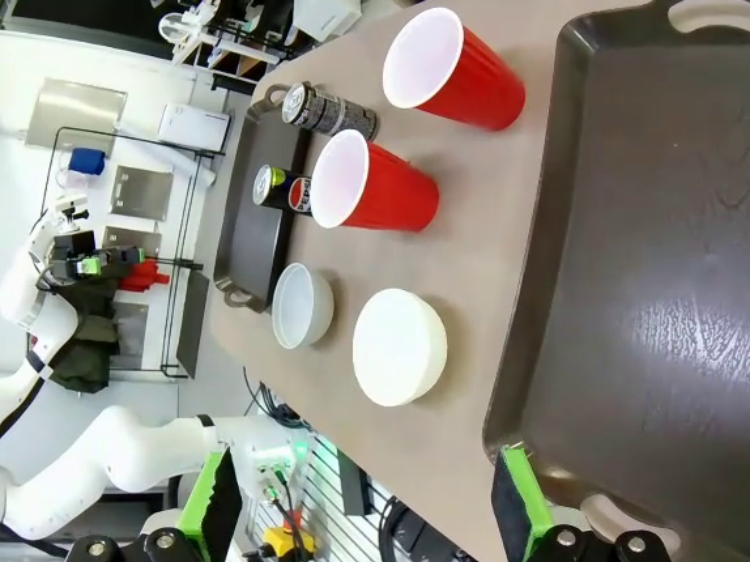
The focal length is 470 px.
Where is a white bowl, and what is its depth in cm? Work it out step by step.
Position in the image: (400, 345)
Opposite edges: (399, 289), (399, 404)
Apparent span = 404 - 289 = 115 px
Real span: about 10.7 cm
Distance = focal length * real span / apparent span = 470 * 10.7 / 115 = 43.7 cm
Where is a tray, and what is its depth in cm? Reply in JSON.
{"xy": [633, 386], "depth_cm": 29.4}
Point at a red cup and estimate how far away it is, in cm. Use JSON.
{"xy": [435, 46], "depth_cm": 37.5}
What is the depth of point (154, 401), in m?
4.016
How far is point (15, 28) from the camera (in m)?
2.606
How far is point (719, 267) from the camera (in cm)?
24.5
